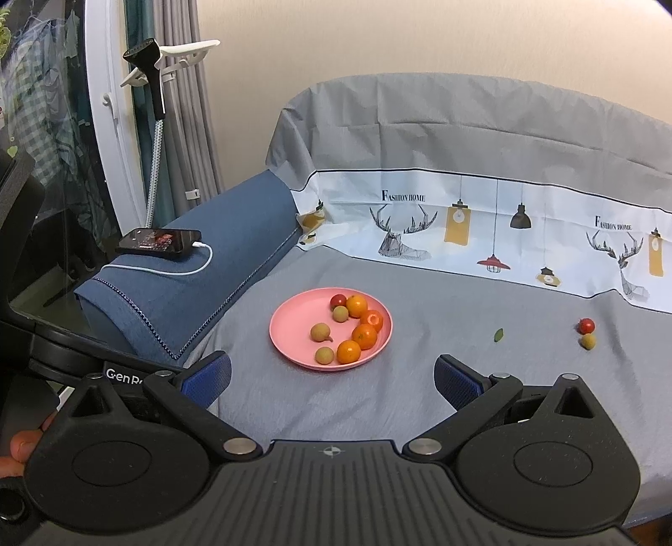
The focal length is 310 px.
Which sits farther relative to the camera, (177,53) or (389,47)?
(389,47)

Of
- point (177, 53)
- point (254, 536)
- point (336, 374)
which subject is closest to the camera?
point (254, 536)

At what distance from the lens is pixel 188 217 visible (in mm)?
592

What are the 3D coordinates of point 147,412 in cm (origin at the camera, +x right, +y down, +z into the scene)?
(-5.4, 3.8, 7.5)

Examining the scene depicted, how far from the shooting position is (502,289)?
23.02 inches

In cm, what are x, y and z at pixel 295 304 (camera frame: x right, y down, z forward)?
(-6.8, 4.2, 56.6)

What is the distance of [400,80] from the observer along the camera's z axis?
0.697m

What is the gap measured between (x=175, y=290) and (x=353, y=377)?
29.6 centimetres

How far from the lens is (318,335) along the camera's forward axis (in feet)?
1.621

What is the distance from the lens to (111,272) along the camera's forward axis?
41.1cm

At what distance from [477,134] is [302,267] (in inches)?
21.58

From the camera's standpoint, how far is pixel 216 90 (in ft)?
3.308

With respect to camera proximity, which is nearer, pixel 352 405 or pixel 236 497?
pixel 236 497

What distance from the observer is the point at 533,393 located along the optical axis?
76mm

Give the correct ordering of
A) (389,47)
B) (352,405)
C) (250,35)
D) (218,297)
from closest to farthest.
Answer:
1. (352,405)
2. (218,297)
3. (389,47)
4. (250,35)

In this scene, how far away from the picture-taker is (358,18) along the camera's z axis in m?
0.718

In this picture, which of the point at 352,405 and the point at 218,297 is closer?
the point at 352,405

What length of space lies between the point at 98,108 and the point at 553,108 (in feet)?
4.879

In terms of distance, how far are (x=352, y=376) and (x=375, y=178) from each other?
552 mm

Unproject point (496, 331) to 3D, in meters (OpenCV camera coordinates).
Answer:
(0.282, 0.087, 0.489)

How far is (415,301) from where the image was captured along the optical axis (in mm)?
583

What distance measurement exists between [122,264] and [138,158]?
2.646ft

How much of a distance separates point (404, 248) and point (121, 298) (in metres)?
0.612
